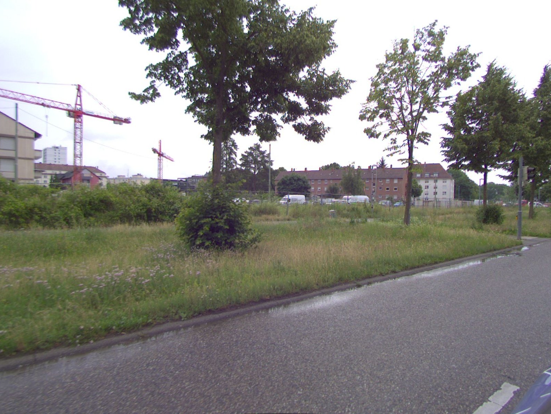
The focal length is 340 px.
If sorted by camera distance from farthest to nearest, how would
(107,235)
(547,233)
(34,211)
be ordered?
(547,233) > (34,211) > (107,235)

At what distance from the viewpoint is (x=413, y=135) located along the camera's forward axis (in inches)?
614

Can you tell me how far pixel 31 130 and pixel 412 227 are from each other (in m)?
52.4

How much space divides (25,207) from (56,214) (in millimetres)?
1190

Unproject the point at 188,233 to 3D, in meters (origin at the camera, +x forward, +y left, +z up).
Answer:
(8.89, 2.24, -0.65)

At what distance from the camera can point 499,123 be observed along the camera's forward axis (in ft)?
63.7

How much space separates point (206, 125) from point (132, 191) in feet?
35.0

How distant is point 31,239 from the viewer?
10.1m

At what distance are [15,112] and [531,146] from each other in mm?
41930

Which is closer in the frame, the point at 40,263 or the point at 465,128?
the point at 40,263

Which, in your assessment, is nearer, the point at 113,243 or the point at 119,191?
the point at 113,243

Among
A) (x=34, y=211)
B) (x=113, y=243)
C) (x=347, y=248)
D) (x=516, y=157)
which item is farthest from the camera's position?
(x=516, y=157)

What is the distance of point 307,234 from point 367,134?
7152mm

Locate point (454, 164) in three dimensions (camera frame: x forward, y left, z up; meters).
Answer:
(22.38, -11.83, 2.70)

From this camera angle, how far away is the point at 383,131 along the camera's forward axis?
17470 millimetres

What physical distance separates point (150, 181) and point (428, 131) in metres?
14.6

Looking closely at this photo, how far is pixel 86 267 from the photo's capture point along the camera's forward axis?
7161mm

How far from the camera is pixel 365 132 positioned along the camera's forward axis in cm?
1885

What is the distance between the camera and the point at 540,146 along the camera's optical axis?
25847 millimetres

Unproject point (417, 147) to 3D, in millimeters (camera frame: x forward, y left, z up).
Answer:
(15516, -6514, 2627)

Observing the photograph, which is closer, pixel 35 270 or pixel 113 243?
pixel 35 270

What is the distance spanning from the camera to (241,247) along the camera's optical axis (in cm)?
843

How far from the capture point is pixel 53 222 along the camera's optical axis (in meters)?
15.2
